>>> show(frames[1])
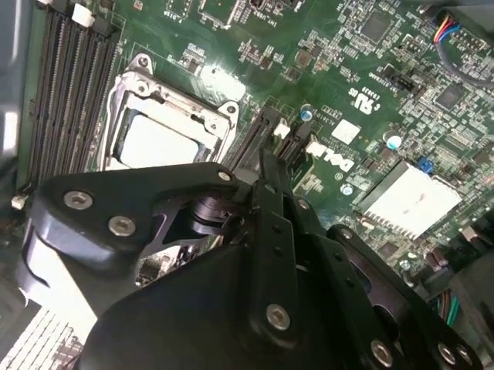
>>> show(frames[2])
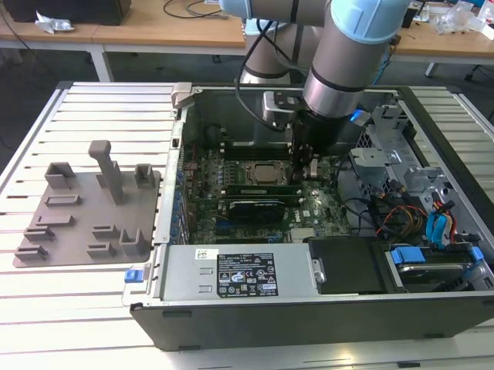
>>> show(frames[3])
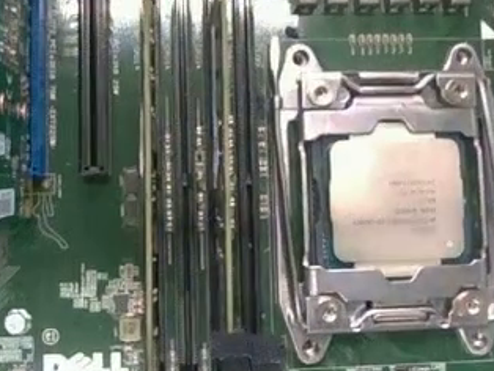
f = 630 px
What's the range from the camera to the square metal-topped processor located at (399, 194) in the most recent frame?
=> approximately 19.9 centimetres
